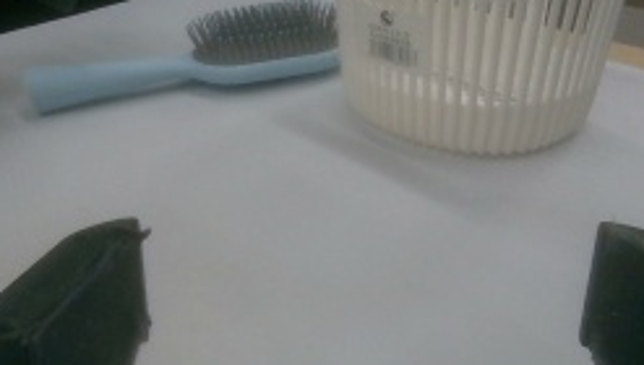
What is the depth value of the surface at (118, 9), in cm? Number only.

53.5

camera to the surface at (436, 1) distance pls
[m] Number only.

0.263

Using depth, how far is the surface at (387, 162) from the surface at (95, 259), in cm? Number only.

23.5

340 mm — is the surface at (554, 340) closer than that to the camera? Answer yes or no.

Yes

